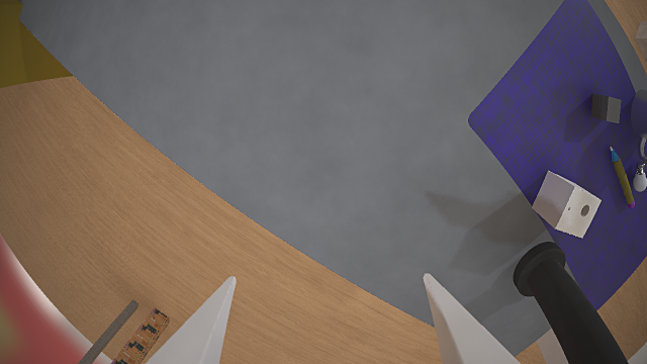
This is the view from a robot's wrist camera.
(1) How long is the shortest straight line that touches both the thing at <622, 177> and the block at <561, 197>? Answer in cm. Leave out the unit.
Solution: 8
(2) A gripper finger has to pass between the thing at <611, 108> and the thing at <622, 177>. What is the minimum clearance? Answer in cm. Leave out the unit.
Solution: 4
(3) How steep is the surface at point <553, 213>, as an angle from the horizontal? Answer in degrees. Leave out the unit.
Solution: 90
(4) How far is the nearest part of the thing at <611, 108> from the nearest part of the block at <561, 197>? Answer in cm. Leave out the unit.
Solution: 9
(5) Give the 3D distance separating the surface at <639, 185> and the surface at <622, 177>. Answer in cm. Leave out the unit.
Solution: 5
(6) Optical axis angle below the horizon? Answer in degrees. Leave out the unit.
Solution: 68
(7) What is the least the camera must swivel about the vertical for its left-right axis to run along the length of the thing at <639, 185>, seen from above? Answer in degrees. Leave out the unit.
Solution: 63
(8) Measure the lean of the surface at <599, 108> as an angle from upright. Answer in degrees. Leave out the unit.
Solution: 0
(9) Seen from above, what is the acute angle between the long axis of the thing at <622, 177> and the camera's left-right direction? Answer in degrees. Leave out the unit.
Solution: 38
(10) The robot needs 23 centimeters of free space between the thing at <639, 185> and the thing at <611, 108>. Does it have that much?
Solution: No
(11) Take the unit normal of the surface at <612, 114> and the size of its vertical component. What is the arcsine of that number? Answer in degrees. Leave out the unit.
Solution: 89
